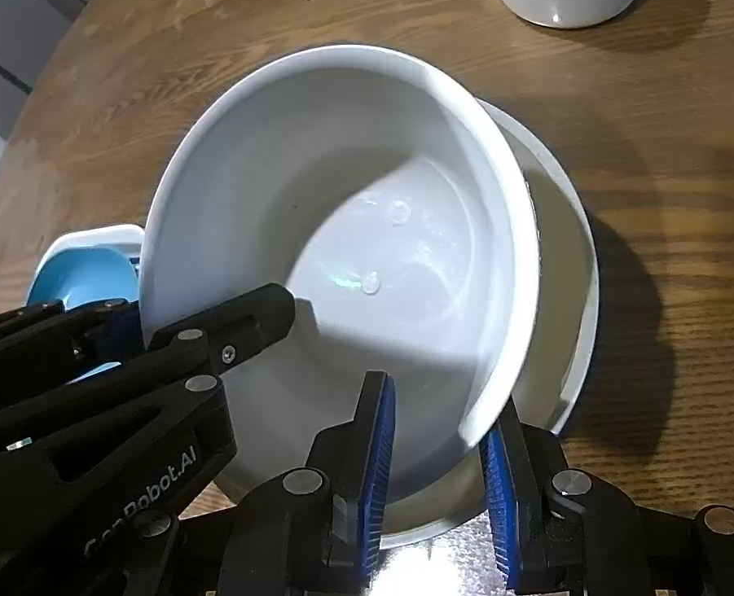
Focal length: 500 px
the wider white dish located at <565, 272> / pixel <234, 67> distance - 27cm
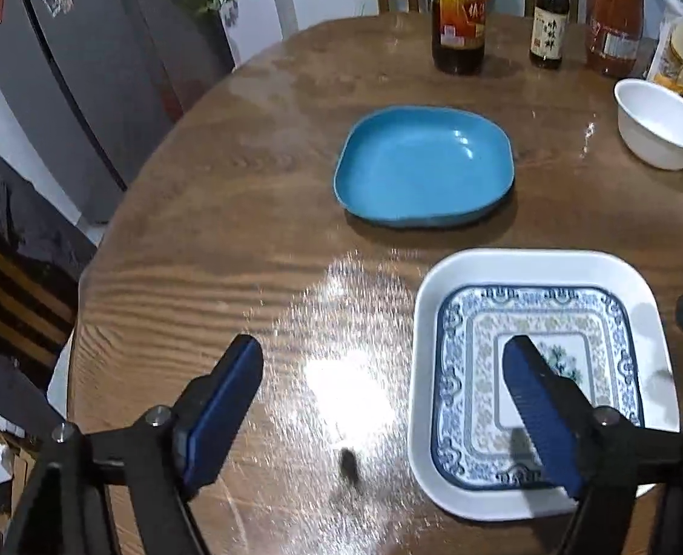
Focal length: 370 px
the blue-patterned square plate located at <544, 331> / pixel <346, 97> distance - 31cm
